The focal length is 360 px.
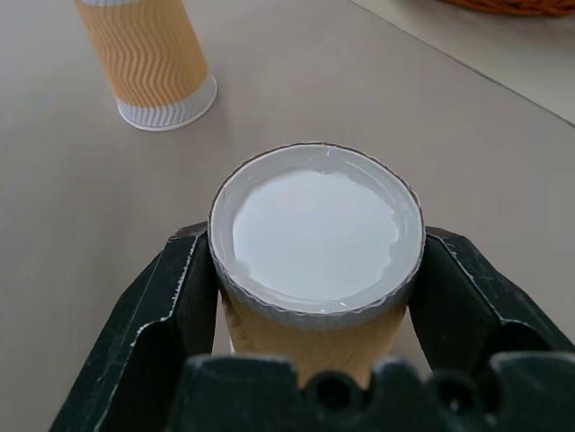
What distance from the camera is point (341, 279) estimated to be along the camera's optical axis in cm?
7.8

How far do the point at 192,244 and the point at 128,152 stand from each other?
17.8 cm

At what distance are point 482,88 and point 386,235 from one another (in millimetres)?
221

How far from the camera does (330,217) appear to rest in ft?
0.294

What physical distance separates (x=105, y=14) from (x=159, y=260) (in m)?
0.170

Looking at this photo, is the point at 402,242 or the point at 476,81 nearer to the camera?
the point at 402,242

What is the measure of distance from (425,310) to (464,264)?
0.73 inches

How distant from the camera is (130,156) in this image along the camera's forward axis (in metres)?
0.231

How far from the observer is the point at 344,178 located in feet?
0.315

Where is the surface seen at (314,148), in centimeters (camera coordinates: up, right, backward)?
(1.8, 0.8, -9.8)

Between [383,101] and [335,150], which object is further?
[383,101]

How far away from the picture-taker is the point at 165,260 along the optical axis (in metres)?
0.074

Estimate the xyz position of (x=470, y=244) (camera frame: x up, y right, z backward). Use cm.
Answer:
(-0.7, 4.0, -7.7)

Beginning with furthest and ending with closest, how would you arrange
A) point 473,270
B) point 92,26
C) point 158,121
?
point 158,121
point 92,26
point 473,270

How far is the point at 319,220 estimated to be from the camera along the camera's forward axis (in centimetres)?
8.9

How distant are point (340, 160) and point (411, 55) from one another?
0.722ft

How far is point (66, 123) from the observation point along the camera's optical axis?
0.250 metres

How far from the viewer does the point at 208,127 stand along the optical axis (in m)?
0.241

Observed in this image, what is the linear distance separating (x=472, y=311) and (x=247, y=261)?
46 millimetres

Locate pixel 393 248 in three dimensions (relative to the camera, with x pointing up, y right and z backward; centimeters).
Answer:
(-0.8, 2.5, -8.1)

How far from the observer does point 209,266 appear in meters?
0.090

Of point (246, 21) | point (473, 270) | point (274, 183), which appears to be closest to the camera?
point (473, 270)

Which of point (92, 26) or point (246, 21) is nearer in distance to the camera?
point (92, 26)
